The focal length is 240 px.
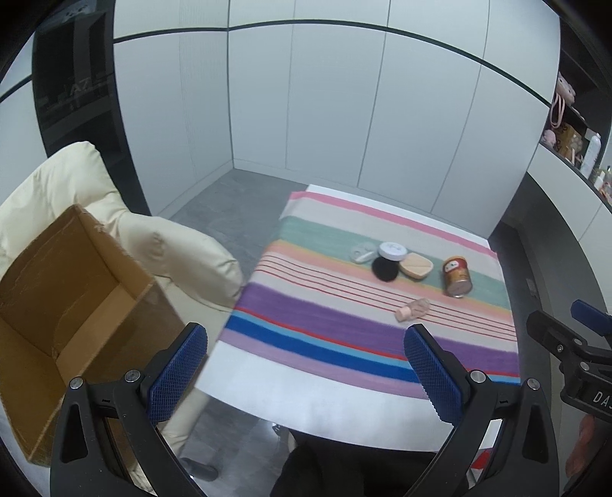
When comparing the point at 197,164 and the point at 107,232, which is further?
the point at 197,164

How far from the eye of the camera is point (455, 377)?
61 millimetres

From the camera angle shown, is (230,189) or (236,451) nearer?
(236,451)

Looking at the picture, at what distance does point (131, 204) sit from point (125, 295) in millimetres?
759

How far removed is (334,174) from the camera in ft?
4.338

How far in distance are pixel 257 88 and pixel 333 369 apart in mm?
1413

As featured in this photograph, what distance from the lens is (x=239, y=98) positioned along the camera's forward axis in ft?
3.819

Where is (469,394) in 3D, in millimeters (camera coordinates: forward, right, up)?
(54, 55, -45)

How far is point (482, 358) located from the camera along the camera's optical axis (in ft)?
0.987

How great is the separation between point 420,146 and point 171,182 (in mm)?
1322

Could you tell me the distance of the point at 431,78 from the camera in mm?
720

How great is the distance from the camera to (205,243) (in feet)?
1.143

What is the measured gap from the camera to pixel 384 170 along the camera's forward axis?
117.6 cm

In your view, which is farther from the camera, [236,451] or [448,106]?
[448,106]

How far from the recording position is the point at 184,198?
4.026 ft

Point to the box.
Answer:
[57,306]

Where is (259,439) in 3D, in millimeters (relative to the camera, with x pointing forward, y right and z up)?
(542, -134, -545)

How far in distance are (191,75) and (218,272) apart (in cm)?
116.8
